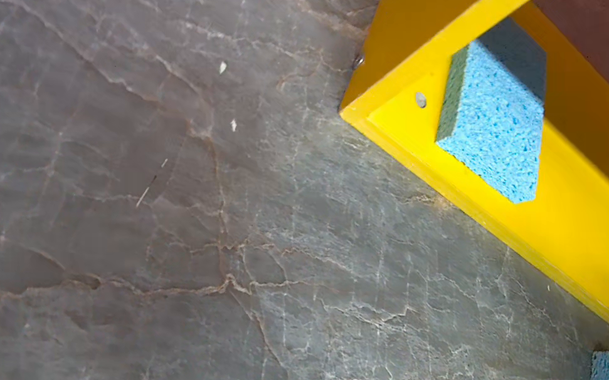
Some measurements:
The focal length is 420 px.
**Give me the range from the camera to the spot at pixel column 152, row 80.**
7.8 inches.

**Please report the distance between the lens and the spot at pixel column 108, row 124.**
7.2 inches.

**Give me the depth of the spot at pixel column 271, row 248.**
8.1 inches.

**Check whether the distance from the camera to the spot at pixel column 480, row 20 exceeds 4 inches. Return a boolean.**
True

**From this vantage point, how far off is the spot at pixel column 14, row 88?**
6.6 inches.

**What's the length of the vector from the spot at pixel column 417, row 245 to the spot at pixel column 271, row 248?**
3.8 inches.

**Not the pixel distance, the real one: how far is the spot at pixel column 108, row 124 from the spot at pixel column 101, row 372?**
3.8 inches.

